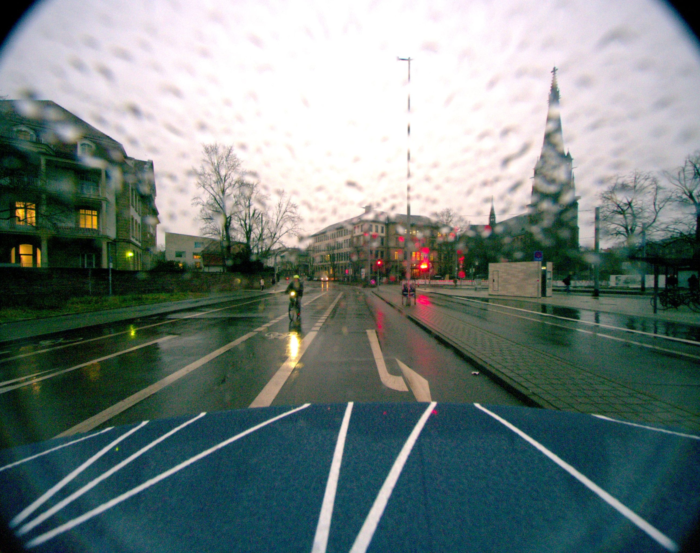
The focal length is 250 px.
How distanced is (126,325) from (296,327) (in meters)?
6.96

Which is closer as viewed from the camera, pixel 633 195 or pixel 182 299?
pixel 182 299

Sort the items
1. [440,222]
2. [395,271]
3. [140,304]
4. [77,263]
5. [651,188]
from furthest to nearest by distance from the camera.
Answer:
1. [395,271]
2. [440,222]
3. [651,188]
4. [77,263]
5. [140,304]

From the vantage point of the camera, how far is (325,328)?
824 cm

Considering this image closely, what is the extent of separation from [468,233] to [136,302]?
67.2 metres

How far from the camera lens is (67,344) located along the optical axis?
22.8ft

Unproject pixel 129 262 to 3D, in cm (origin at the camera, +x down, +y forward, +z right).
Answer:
(-210, 3151, -2849)

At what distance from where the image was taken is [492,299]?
59.5ft

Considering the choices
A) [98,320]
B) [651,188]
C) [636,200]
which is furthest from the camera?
[636,200]

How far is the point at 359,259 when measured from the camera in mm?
71419

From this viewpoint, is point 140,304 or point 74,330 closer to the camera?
point 74,330

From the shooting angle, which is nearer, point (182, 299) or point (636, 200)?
point (182, 299)

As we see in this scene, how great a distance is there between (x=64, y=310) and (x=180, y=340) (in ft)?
32.2

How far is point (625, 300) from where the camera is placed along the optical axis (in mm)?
16878

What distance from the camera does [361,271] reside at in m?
79.5

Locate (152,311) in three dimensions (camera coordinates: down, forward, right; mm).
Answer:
(1633, 12494, -10086)

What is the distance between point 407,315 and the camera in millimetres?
9791

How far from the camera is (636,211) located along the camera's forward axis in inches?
1616

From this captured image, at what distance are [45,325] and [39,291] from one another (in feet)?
54.0

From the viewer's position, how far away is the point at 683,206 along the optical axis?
42488 millimetres

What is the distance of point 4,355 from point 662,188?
75.7 meters

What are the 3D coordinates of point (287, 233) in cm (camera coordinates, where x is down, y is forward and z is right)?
(-697, 3742, -975)

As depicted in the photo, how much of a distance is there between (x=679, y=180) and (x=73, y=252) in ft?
279
